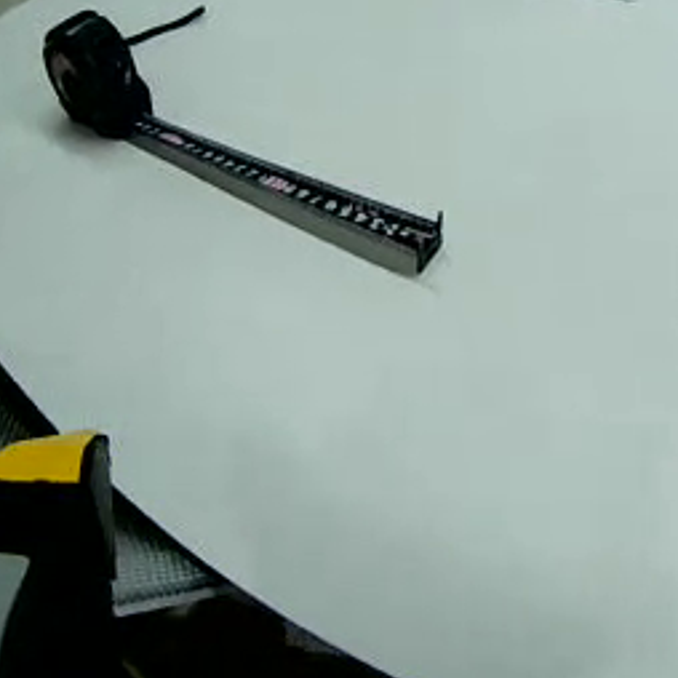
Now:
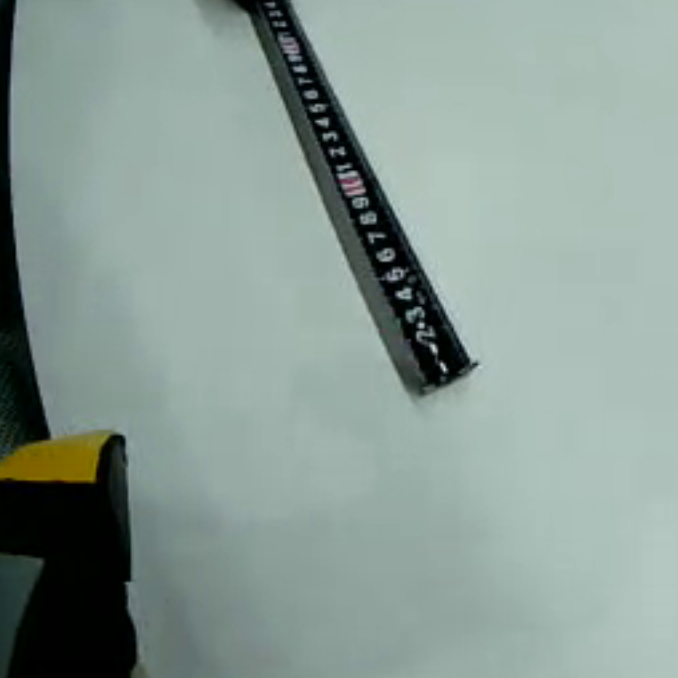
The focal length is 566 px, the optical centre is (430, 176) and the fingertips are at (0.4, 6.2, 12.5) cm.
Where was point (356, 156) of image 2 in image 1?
[266, 168]
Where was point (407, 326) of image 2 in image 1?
[377, 232]
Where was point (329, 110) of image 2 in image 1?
[227, 156]
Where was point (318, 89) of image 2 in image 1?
[211, 149]
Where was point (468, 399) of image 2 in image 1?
[453, 259]
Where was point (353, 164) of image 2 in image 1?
[268, 173]
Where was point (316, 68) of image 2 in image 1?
[200, 139]
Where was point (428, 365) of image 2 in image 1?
[413, 244]
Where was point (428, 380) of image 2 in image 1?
[415, 250]
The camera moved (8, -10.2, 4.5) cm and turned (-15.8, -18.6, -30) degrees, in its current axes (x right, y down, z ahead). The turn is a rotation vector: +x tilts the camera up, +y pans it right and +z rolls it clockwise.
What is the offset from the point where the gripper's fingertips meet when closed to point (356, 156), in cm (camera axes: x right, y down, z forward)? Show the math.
Match in image 1: (266, 168)
Lens distortion: small
With the camera's turn undone = (266, 168) rotated by (15.8, 18.6, 30) degrees = (511, -20)
Parallax in y = -20 - 156 = -176 px
Pixels from centre = -20 - 176 = -196 px
Depth = (focal length * move down - pixels from centre * move ahead) / parallax = (566 * (-10.2) - (-196) * 4.5) / (-176) = (-5773.2 - (-882)) / (-176) = -4891.2 / (-176) = 27.8 cm
Right of the camera = (x - centre x) * depth / focal length = (356 - 430) * 27.8 / 566 = -3.6 cm
Down from the camera = (y - centre y) * depth / focal length = (156 - 176) * 27.8 / 566 = -1.0 cm
From the fingertips = (right, down, depth) - fingertips = (-3.6, -1.0, 27.8) - (0.4, 6.2, 12.5) = (-4.0, -7.2, 15.3) cm
Between the fingers? no
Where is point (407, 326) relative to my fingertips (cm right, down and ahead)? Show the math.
Match in image 1: (377, 232)
Lens distortion: small
With the camera's turn undone = (377, 232) rotated by (15.8, 18.6, 30) degrees = (576, 94)
Parallax in y = 94 - 326 = -232 px
Pixels from centre = 94 - 176 = -82 px
Depth = (focal length * move down - pixels from centre * move ahead) / parallax = (566 * (-10.2) - (-82) * 4.5) / (-232) = (-5773.2 - (-369)) / (-232) = -5404.2 / (-232) = 23.3 cm
Right of the camera ~ -1.0 cm
Down from the camera ~ 6.4 cm
From the fingertips = (right, down, depth) - fingertips = (-1.0, 6.4, 23.3) - (0.4, 6.2, 12.5) = (-1.4, 0.2, 10.8) cm
Between the fingers? no
